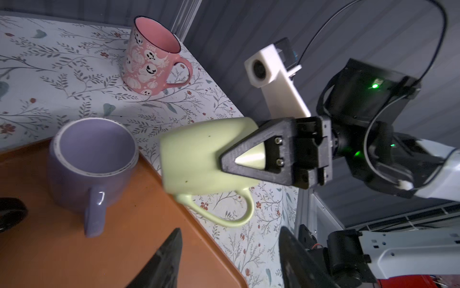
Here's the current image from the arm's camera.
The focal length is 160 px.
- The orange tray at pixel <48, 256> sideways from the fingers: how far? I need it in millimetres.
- Left 193 mm.
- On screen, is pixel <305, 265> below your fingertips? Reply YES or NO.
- YES.
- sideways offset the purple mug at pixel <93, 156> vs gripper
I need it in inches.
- Left 5.7 in.
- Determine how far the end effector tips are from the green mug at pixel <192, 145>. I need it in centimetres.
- 8.3 cm.
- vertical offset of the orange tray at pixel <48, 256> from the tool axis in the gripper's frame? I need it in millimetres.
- Down 90 mm.
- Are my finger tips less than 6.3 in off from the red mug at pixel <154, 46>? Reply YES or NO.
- NO.
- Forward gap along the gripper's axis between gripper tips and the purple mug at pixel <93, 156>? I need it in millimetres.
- 88 mm.
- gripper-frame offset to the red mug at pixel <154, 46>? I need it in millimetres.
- Left 130 mm, then up 104 mm, then forward 266 mm.
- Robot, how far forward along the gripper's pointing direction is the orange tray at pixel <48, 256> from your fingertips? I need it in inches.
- 1.8 in.
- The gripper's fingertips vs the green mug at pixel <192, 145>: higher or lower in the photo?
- Lower.
